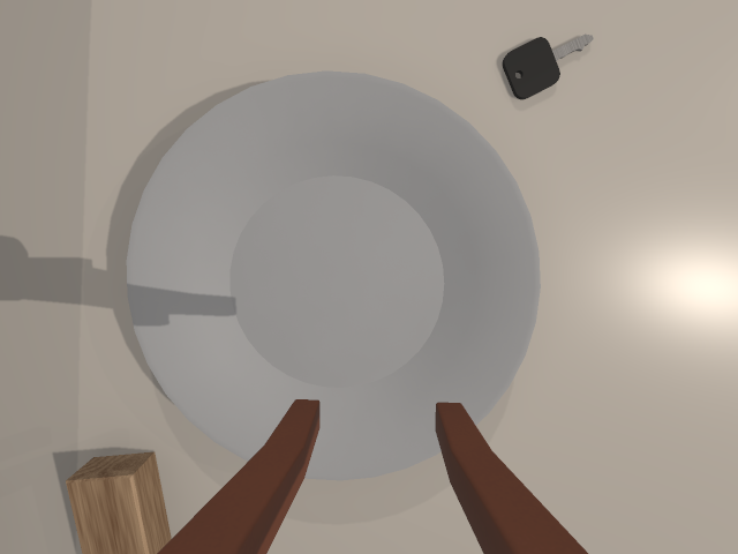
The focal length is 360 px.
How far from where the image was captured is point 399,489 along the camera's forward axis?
214 mm

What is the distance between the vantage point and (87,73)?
0.595 feet

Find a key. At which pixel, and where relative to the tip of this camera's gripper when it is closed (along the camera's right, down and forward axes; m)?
(537, 65), offset (0.081, -0.147, 0.070)

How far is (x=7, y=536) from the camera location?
217 millimetres

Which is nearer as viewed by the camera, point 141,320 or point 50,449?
point 141,320

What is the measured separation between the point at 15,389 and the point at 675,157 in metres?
0.382

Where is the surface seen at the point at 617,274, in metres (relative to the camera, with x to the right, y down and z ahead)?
(0.135, -0.002, 0.196)

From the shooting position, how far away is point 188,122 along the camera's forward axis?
0.185m

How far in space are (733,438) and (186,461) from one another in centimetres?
32.0

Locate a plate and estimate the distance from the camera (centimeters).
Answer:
(333, 269), 19.1 centimeters

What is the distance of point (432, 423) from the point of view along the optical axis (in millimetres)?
190

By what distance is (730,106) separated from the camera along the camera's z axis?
0.185 meters

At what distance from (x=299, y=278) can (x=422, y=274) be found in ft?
0.216

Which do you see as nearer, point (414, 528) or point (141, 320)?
point (141, 320)

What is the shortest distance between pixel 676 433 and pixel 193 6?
348mm

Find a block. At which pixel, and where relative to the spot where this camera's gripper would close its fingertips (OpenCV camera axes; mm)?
[119, 504], offset (-134, 78, 82)

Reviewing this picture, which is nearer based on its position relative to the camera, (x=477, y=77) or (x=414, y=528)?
(x=477, y=77)

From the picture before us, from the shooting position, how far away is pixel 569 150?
0.187 meters

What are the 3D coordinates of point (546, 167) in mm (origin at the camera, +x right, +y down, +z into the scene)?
(93, -57, 188)

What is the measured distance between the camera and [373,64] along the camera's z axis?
0.181 metres
